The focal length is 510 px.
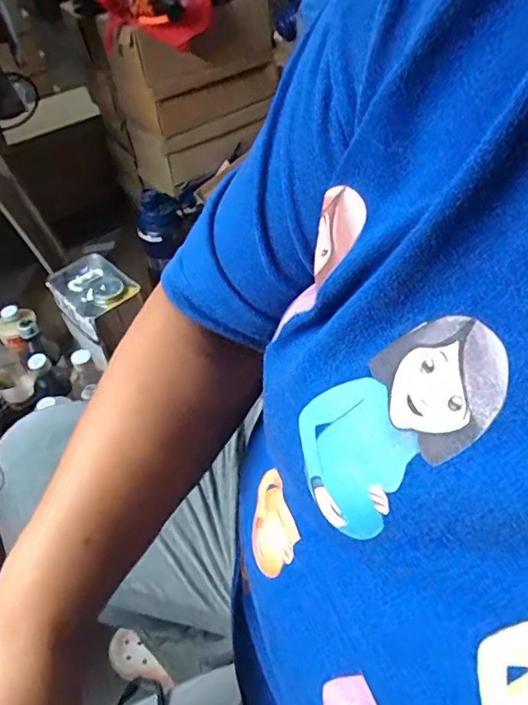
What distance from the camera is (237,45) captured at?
107.4 cm

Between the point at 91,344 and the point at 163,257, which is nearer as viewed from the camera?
the point at 91,344

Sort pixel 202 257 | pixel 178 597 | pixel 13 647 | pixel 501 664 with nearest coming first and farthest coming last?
pixel 501 664
pixel 13 647
pixel 202 257
pixel 178 597

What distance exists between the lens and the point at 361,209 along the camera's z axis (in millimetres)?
195

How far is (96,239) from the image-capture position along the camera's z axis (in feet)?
4.535

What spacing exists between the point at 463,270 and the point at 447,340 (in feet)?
0.077

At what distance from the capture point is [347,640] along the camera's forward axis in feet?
0.693

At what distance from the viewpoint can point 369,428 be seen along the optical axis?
0.182m

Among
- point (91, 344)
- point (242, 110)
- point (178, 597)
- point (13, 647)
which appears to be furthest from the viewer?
point (242, 110)

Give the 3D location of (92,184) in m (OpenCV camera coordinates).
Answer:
(-0.420, -0.412, 1.243)

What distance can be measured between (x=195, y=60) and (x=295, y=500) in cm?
100.8

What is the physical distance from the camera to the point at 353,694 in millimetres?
210

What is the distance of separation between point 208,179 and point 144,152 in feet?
0.596

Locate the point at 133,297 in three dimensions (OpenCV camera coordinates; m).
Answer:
(-0.224, -0.095, 0.878)

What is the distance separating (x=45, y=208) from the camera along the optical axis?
115.7cm

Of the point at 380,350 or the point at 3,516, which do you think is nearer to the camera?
the point at 380,350

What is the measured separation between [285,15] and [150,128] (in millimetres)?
357

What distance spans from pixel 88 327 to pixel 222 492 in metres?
0.551

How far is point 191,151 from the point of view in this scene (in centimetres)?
112.7

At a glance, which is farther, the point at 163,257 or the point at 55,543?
the point at 163,257

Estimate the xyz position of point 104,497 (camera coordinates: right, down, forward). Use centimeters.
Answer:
(-7.9, 7.2, 25.7)

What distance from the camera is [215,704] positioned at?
348 millimetres

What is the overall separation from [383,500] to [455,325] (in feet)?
0.208
